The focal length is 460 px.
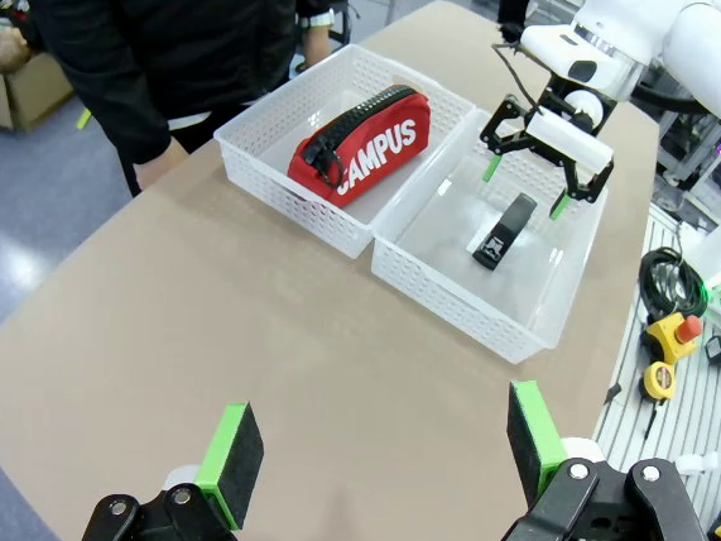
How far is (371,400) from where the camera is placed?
0.43 meters

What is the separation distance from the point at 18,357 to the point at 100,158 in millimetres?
1600

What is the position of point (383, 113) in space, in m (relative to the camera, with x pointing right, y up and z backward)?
(0.027, 0.183, -0.513)

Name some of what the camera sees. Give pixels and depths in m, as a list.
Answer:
- pouch [365, 145]: 0.521 m

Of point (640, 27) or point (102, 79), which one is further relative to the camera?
point (102, 79)

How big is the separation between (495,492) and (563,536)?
37.3 centimetres

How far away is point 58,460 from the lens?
1.114 feet

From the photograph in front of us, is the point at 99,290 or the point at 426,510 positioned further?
the point at 99,290

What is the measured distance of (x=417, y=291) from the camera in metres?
0.48

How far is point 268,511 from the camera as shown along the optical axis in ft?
1.18

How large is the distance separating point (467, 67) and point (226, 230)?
1.864 feet

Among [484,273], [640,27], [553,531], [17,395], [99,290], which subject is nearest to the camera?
[553,531]

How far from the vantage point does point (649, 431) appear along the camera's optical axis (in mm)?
599

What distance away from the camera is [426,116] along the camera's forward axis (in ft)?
1.92

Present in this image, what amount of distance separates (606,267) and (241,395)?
1.671ft

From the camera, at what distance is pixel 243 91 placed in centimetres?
68.9

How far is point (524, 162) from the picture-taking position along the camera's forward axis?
23.82 inches

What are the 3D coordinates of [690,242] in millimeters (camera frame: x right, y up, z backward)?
(722, 64, -822)
